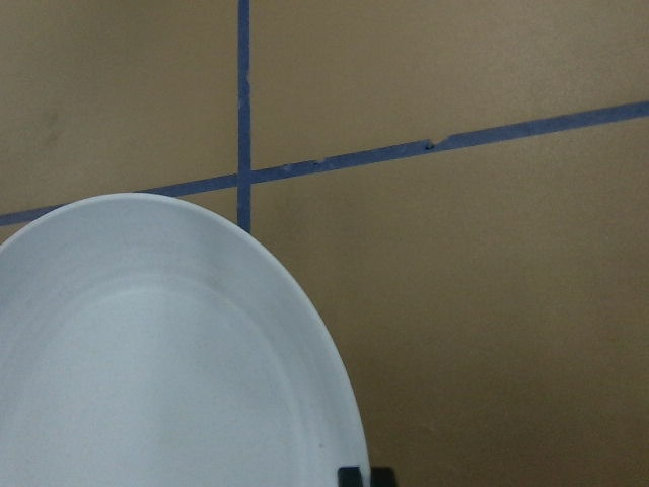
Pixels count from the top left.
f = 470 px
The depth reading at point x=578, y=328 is 25 cm.
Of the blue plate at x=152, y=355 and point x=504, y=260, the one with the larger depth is point x=504, y=260.
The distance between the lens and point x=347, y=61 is 34 cm.
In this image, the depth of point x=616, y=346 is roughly 24 cm.
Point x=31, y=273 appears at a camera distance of 21 cm.
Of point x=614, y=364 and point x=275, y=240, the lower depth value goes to point x=614, y=364.
